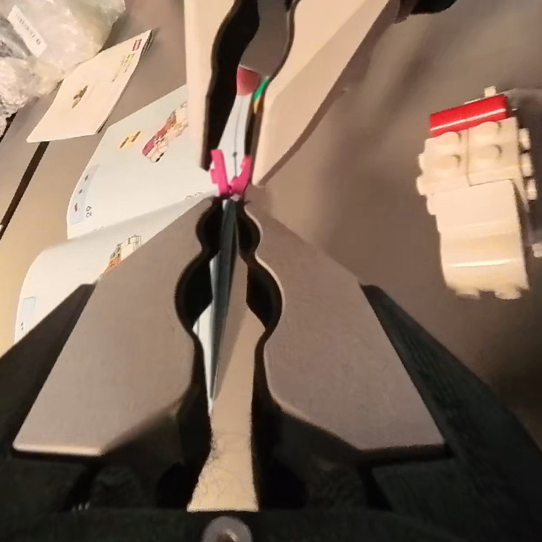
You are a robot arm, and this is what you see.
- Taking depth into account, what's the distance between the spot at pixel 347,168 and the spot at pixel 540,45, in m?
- 0.087m
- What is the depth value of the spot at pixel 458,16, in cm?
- 21.2cm
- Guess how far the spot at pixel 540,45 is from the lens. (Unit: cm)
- 18.0cm
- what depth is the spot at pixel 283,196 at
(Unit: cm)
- 22.1cm
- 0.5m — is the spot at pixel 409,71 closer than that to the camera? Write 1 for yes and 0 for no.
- 1
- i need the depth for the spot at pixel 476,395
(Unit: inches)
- 3.0in
